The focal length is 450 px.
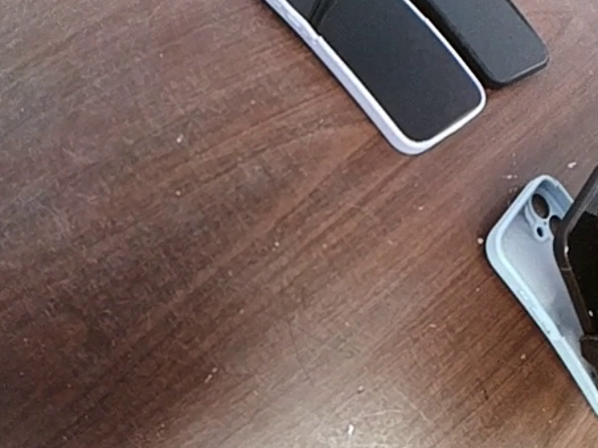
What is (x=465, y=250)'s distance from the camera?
0.744 ft

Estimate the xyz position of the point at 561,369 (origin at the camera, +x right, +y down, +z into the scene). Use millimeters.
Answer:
(155, 82, 220)

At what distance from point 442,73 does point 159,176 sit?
0.17m

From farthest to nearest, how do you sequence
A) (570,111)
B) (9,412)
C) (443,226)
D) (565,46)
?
(565,46)
(570,111)
(443,226)
(9,412)

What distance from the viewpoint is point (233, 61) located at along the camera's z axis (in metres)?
0.23

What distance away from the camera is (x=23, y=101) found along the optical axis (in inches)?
7.97

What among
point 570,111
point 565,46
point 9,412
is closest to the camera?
point 9,412

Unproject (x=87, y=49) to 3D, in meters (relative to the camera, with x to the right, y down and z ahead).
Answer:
(-0.116, -0.099, 0.218)

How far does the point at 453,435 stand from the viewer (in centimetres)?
19.8

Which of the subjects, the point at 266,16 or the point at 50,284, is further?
the point at 266,16

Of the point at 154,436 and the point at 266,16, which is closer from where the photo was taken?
the point at 154,436

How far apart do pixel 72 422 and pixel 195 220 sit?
0.359ft

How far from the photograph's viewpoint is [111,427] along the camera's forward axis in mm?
170

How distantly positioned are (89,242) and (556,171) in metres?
0.28

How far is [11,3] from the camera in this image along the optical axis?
217mm

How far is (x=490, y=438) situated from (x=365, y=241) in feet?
0.41

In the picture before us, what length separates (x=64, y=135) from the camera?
0.20 m

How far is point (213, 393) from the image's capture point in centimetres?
18.3

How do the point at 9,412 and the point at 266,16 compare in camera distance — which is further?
the point at 266,16

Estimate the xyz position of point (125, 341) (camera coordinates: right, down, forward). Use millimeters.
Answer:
(-77, 51, 182)

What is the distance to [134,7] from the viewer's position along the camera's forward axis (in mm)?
230

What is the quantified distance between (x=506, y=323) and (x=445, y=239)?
5.8cm

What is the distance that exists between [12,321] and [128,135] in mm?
106
